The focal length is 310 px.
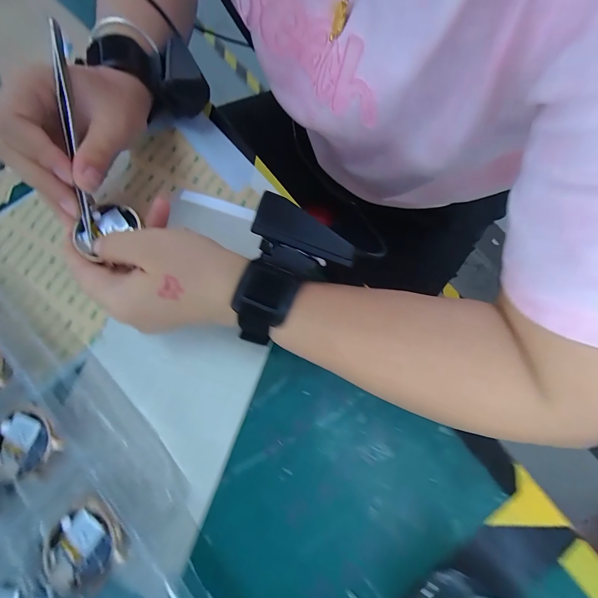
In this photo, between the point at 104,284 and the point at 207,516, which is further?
the point at 207,516

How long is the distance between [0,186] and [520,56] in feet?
1.320

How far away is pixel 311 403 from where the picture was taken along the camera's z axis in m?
0.224

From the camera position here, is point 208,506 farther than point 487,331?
Yes

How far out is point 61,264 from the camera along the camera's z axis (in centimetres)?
26.7

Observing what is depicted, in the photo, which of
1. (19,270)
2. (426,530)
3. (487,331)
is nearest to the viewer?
(487,331)

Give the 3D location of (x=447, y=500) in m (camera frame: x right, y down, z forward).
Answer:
(0.098, 0.133, 0.203)

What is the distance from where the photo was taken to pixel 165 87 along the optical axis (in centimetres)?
25.7

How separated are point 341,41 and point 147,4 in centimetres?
20.4

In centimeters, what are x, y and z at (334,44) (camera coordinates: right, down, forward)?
(2.3, -16.8, 20.3)

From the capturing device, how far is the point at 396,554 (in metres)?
0.197

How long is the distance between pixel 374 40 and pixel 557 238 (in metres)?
0.141

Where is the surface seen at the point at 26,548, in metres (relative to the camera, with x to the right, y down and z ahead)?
(-0.164, 0.150, 0.185)

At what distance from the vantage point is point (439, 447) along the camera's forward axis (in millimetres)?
212

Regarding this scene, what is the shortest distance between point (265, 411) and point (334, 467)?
6.1 centimetres

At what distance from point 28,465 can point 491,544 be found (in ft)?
0.976

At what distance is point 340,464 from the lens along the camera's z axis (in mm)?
213

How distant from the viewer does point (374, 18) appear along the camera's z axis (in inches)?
6.54

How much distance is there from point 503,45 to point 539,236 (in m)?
0.083

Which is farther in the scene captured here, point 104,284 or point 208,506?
point 208,506

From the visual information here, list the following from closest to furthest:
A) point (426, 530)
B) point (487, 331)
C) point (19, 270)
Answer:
point (487, 331) < point (426, 530) < point (19, 270)

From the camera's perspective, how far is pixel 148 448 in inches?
8.55

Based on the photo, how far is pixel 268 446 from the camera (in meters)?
0.219
